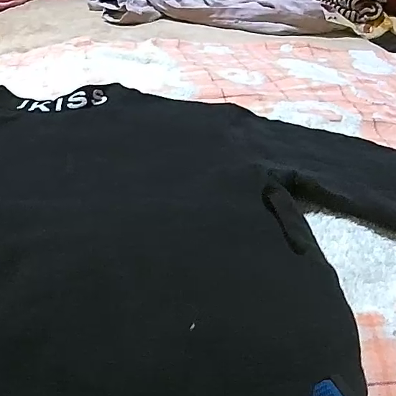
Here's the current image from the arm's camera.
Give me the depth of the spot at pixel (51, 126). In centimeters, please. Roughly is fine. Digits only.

40

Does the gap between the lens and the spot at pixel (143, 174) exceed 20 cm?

Yes

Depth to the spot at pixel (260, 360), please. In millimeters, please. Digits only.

185

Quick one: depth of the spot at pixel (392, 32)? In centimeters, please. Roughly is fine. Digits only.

156

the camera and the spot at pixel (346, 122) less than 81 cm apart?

Yes

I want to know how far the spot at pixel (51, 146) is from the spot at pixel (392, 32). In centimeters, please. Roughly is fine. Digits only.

163

